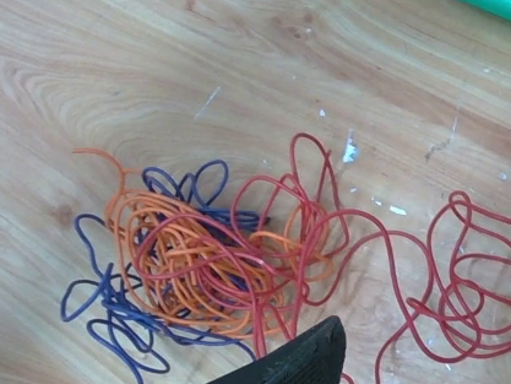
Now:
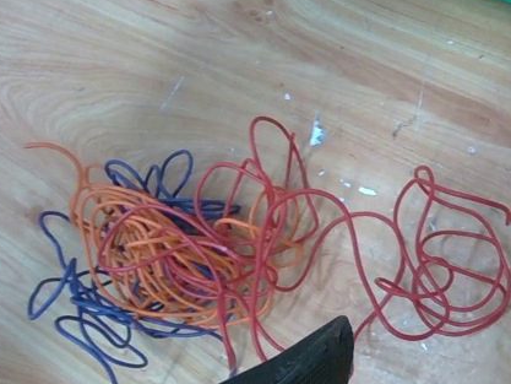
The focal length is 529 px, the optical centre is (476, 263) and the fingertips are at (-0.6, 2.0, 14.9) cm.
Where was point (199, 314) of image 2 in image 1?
[224, 323]
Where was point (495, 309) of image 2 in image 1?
out of view
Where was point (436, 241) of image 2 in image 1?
[465, 264]
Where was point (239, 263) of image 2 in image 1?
[271, 275]
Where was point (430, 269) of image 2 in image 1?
[461, 291]
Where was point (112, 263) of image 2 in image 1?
[143, 268]
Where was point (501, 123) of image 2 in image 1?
out of view
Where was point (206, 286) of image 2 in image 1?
[236, 296]
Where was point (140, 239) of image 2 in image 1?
[176, 248]
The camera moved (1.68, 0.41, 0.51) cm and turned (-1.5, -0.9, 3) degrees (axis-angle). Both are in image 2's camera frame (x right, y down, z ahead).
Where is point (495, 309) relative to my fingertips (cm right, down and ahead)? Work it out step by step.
Same point in image 1: out of view, so can't triangulate
Depth by eye ≈ 22.9 cm
Right of the camera = (x - centre x) * depth / focal length = (495 - 476) * 22.9 / 529 = 0.8 cm
Down from the camera = (y - centre y) * depth / focal length = (309 - 263) * 22.9 / 529 = 2.0 cm
Offset = (right, down, depth) - fingertips = (0.8, 2.0, 22.9) - (-0.6, 2.0, 14.9) = (1.4, 0.0, 8.0) cm
Would the fingertips close on that exact spot? no
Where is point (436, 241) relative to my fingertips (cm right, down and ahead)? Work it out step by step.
Same point in image 1: (465, 264)
Lens distortion: small
With the camera's turn undone = (465, 264) rotated by (1.5, 0.9, -3) degrees = (473, 251)
Parallax in x = 473 - 436 = 37 px
Pixels from centre = 473 - 476 = -3 px
Depth = (focal length * move right - pixels from centre * move ahead) / parallax = (529 * 1.68 - (-3) * 0.51) / 37 = (888.72 - (-1.53)) / 37 = 890.25 / 37 = 24.1 cm
Right of the camera = (x - centre x) * depth / focal length = (436 - 476) * 24.1 / 529 = -1.8 cm
Down from the camera = (y - centre y) * depth / focal length = (241 - 263) * 24.1 / 529 = -1.0 cm
Offset = (right, down, depth) - fingertips = (-1.8, -1.0, 24.1) - (-0.6, 2.0, 14.9) = (-1.2, -3.0, 9.2) cm
Would the fingertips close on that exact spot? no
